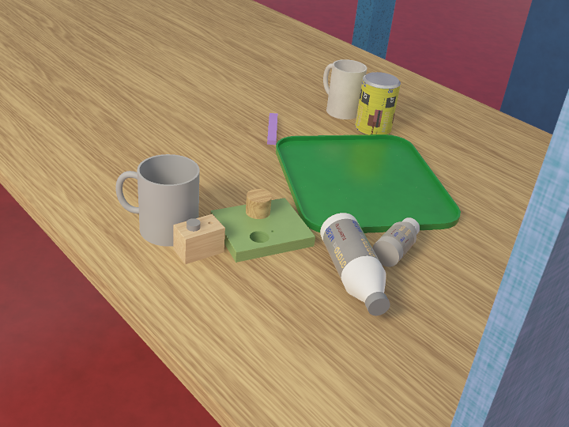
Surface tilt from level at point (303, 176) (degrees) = 0
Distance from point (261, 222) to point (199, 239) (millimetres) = 118
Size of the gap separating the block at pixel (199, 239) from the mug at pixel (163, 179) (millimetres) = 5
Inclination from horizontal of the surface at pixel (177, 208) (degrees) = 90
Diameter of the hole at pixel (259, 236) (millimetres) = 29
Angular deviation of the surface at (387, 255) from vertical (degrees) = 0
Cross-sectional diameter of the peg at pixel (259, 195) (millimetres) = 39
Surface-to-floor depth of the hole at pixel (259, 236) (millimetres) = 18
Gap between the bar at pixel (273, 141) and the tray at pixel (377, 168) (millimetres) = 5
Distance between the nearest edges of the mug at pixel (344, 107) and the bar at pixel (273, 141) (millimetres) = 113
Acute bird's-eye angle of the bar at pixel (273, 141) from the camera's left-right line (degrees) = 89
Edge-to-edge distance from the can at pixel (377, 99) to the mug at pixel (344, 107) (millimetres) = 19
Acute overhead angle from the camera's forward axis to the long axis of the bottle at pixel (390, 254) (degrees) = 30
